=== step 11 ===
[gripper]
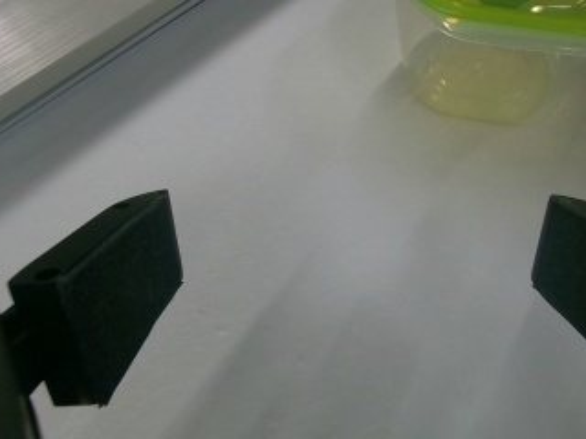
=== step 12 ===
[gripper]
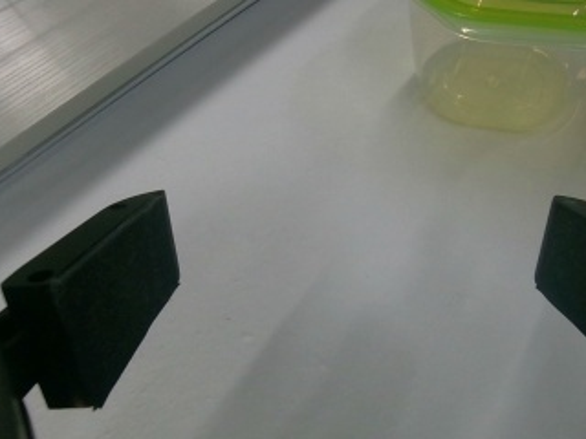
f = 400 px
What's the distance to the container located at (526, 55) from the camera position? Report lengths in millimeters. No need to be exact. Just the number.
199
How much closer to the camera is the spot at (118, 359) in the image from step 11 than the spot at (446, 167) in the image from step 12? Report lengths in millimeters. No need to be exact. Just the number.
91
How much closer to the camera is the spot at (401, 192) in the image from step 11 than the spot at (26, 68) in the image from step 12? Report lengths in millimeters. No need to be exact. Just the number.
70
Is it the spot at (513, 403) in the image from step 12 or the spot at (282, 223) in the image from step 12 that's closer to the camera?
spot at (513, 403) in the image from step 12
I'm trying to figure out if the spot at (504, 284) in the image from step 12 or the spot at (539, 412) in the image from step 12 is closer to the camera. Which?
spot at (539, 412) in the image from step 12
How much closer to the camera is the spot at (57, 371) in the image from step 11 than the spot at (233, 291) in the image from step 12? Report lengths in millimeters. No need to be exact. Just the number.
83
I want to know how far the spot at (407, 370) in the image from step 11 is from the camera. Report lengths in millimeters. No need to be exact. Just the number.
122
